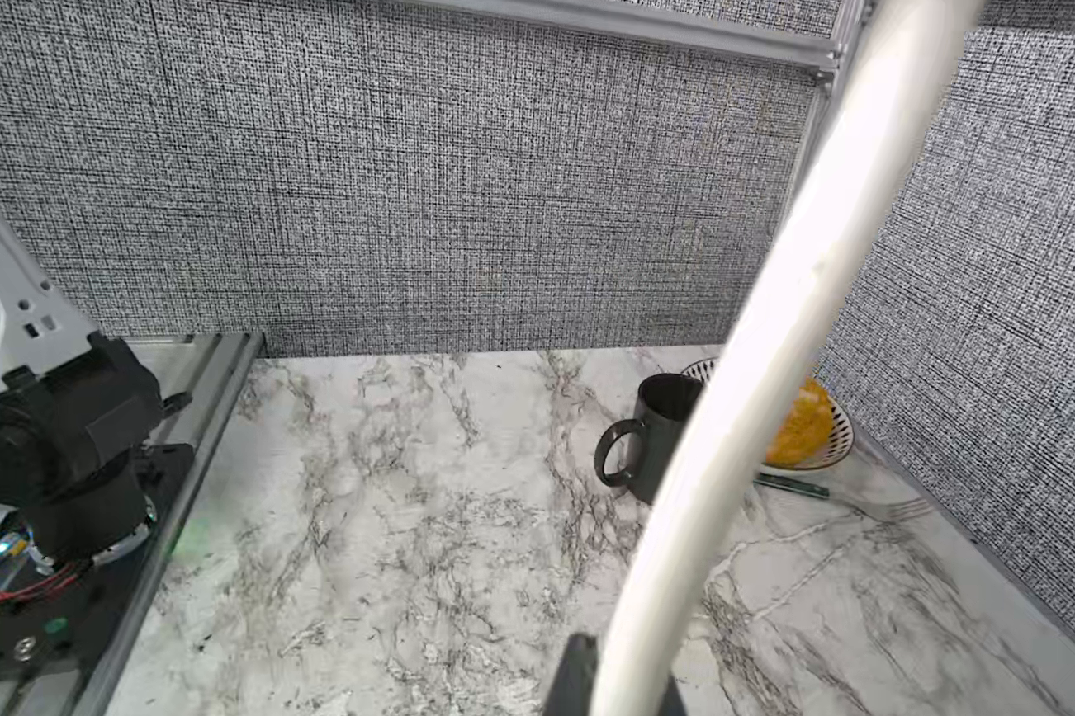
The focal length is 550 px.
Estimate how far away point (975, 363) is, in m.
0.617
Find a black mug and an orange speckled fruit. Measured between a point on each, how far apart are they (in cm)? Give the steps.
Black mug: pixel (670, 393), depth: about 55.5 cm
Orange speckled fruit: pixel (807, 426), depth: about 59.3 cm
Offset in the image plane: about 15.6 cm
Depth offset = 59.3 - 55.5 = 3.8 cm
Total distance = sqrt(offset in the image plane^2 + depth offset^2) = sqrt(15.6^2 + 3.8^2) = 16.1 cm
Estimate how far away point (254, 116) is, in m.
0.593
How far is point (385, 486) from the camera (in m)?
0.513
